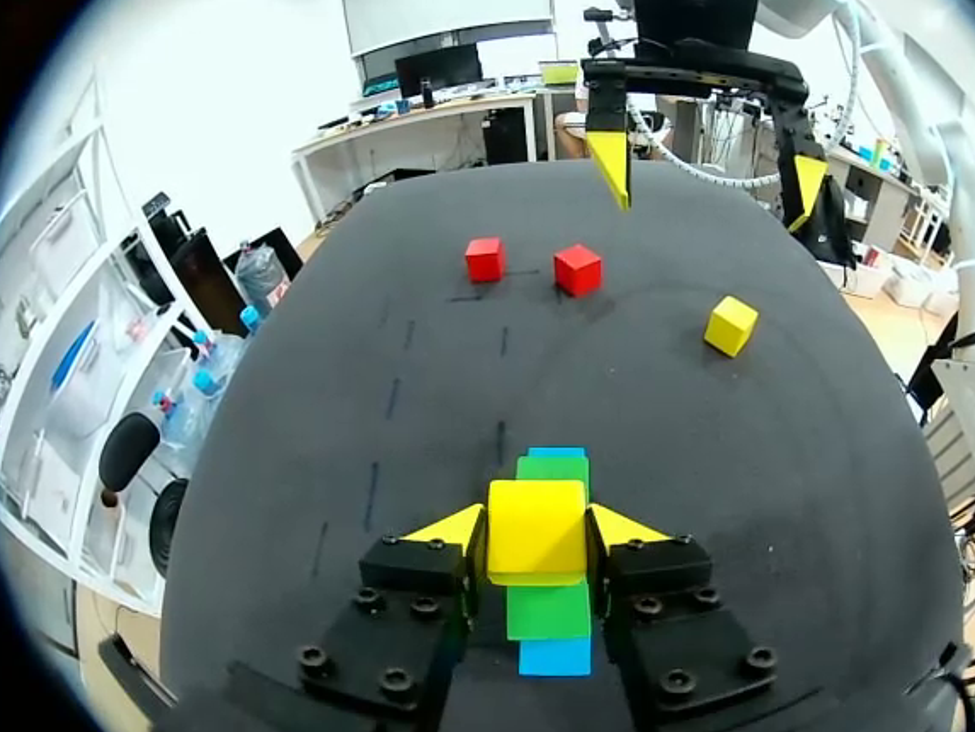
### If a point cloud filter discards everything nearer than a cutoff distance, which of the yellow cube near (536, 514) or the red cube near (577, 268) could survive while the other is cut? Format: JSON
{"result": "the red cube"}

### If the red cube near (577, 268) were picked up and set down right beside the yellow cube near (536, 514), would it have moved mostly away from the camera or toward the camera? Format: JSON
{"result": "toward the camera"}

